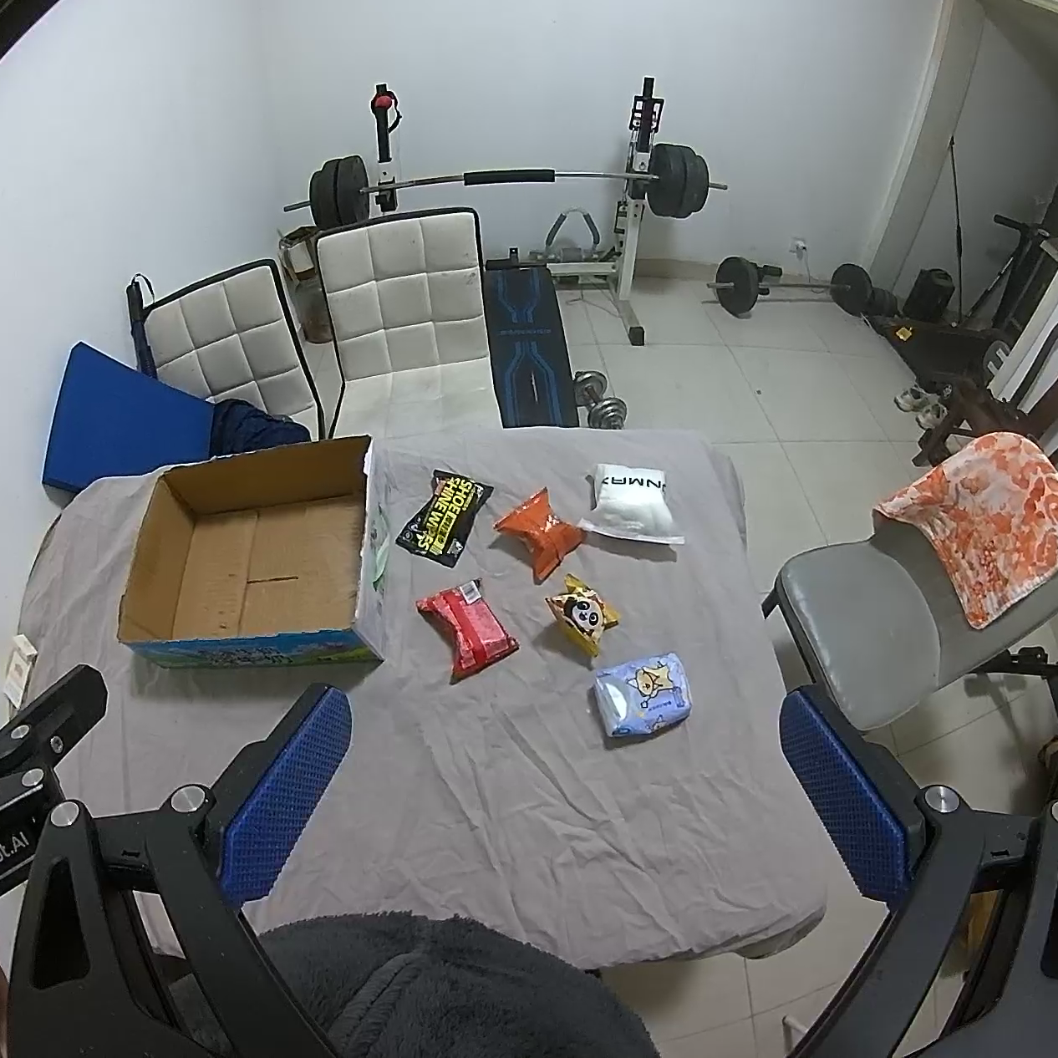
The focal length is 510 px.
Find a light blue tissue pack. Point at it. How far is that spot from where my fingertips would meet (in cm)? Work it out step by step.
Where the fingertips would meet: pixel (571, 680), depth ≈ 12.9 cm
Light blue tissue pack: pixel (643, 695), depth ≈ 51.8 cm
Ahead = object depth - fingertip depth = 51.8 - 12.9 = 38.9 cm
Right of the fingertips ≈ 7.8 cm
Down from the fingertips ≈ 12.7 cm
Total distance = √(ahead² + right² + down²) = √(38.9² + 7.8² + 12.7²) = 41.7 cm
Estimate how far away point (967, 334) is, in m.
2.200
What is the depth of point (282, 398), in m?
1.110
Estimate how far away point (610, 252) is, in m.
2.116
